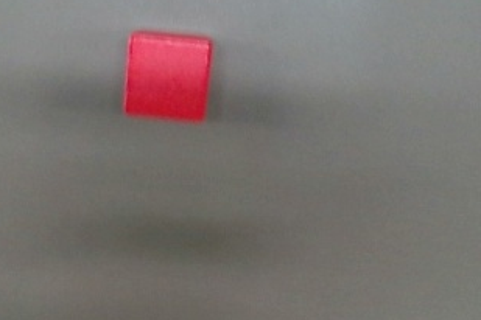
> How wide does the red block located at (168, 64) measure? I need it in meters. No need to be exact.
0.05 meters
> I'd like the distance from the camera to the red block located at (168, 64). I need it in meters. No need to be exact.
0.36 meters
